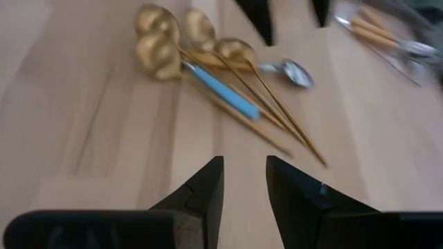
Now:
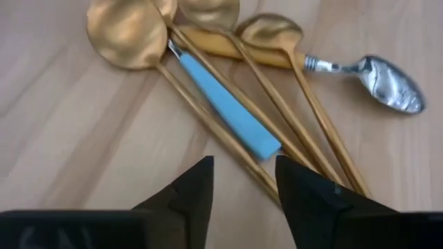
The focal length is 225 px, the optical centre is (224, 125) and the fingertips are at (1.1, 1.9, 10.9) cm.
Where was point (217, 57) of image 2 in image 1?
[212, 67]
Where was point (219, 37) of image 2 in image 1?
[210, 55]
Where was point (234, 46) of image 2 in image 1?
[221, 60]
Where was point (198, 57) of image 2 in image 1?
[203, 68]
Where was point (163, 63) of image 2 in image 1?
[183, 74]
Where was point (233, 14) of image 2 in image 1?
[213, 40]
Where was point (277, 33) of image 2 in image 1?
[241, 50]
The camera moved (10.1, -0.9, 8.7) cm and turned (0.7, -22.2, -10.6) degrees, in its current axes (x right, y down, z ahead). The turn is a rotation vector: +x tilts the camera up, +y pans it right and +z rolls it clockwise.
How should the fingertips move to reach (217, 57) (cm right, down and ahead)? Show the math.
In image 1: (212, 67)
Lens distortion: small
With the camera's turn undone = (212, 67) rotated by (-0.7, 22.2, 10.6) degrees = (313, 73)
Parallax in x = 313 - 217 = 96 px
Pixels from centre = 313 - 224 = 89 px
Depth = (focal length * move right - pixels from centre * move ahead) / parallax = (225 * 10.1 - 89 * 8.7) / 96 = (2272.5 - 774.3) / 96 = 1498.2 / 96 = 15.6 cm
Right of the camera = (x - centre x) * depth / focal length = (217 - 224) * 15.6 / 225 = -0.5 cm
Down from the camera = (y - centre y) * depth / focal length = (57 - 125) * 15.6 / 225 = -4.7 cm
Offset = (right, down, depth) - fingertips = (-0.5, -4.7, 15.6) - (1.1, 1.9, 10.9) = (-1.6, -6.6, 4.7) cm
Would the fingertips close on that exact spot? no
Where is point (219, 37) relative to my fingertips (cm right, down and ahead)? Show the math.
In image 1: (210, 55)
Lens distortion: small
With the camera's turn undone = (210, 55) rotated by (-0.7, 22.2, 10.6) degrees = (313, 61)
Parallax in x = 313 - 219 = 94 px
Pixels from centre = 313 - 224 = 89 px
Depth = (focal length * move right - pixels from centre * move ahead) / parallax = (225 * 10.1 - 89 * 8.7) / 94 = (2272.5 - 774.3) / 94 = 1498.2 / 94 = 15.9 cm
Right of the camera = (x - centre x) * depth / focal length = (219 - 224) * 15.9 / 225 = -0.4 cm
Down from the camera = (y - centre y) * depth / focal length = (37 - 125) * 15.9 / 225 = -6.2 cm
Offset = (right, down, depth) - fingertips = (-0.4, -6.2, 15.9) - (1.1, 1.9, 10.9) = (-1.5, -8.1, 5.0) cm
Would the fingertips close on that exact spot? no
